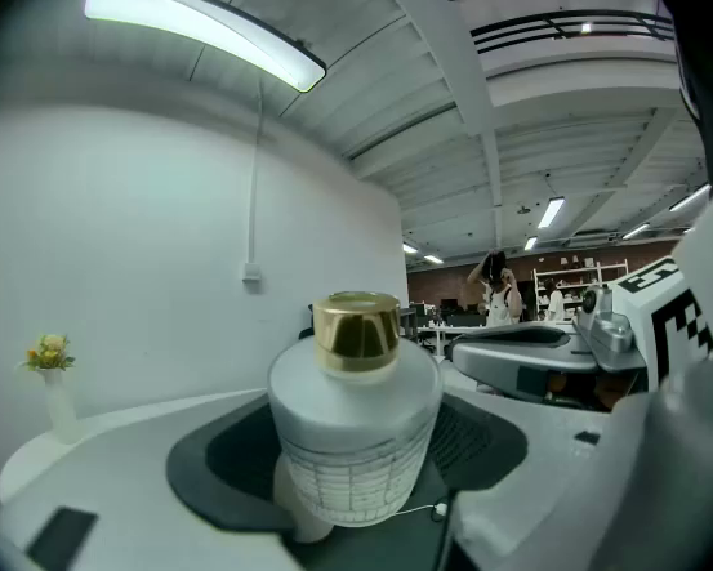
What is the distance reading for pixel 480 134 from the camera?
159.2 cm

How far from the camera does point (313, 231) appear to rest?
148.0cm

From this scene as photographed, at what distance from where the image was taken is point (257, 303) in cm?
104.7

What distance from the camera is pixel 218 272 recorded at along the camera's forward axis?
0.900 meters

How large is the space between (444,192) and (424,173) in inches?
26.32

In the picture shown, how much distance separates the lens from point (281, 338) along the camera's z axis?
113.0cm

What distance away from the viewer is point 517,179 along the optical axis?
2.315 metres

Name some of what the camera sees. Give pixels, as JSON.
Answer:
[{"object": "bottle", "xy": [352, 422]}]

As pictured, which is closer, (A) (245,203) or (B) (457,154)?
(A) (245,203)

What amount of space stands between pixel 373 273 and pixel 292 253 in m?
0.998

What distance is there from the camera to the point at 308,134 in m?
1.541

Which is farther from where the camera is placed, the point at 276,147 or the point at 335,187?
the point at 335,187

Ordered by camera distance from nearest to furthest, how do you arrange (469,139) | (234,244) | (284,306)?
(234,244) < (284,306) < (469,139)

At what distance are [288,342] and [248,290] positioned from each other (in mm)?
405

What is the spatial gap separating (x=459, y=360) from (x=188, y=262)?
1134mm

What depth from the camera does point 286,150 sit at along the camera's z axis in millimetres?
1343

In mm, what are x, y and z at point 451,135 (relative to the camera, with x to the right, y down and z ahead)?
(847, -1349, 1405)

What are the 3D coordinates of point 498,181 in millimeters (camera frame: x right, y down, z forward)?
(1903, -1431, 2120)
